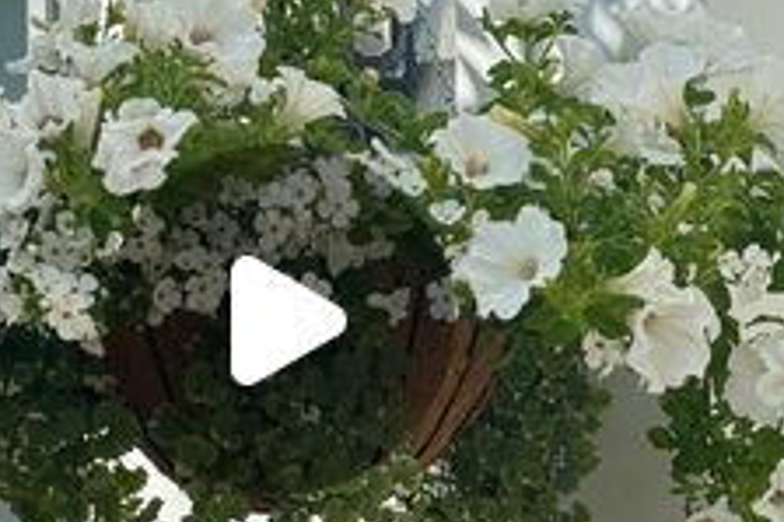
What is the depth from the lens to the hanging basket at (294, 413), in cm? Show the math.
Edge pixels: (104, 372), (504, 349)
Physical size across the line of sight: about 30.7 cm
Size in the image = sqrt((504 - 104)^2 + (372 - 349)^2) = 401 px
Focal length: about 3010 px
Distance = focal length * physical size / size in the image = 3010 * 30.7 / 401 = 230.4 cm
